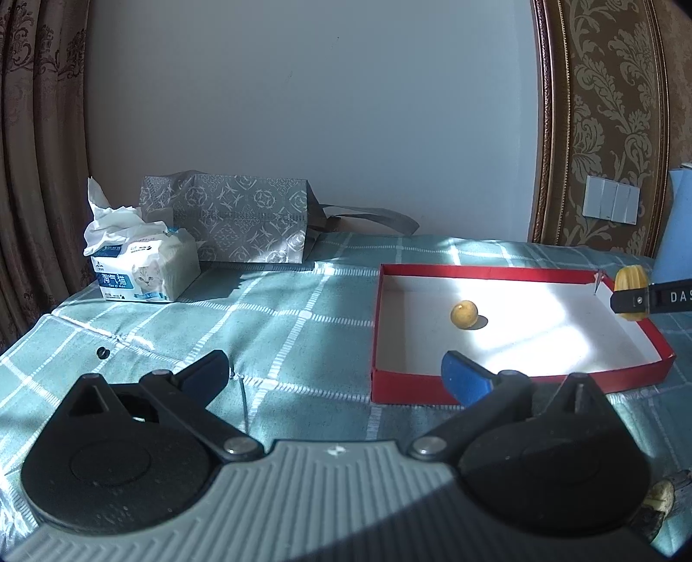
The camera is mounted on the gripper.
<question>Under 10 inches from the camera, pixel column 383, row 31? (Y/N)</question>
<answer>N.</answer>
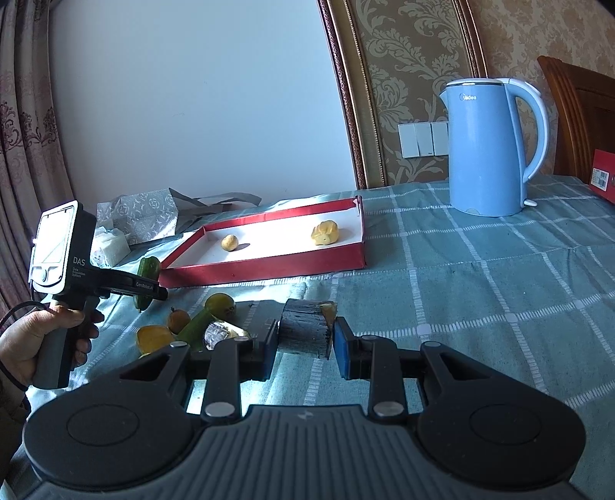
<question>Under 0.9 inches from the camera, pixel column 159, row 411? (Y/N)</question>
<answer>N.</answer>
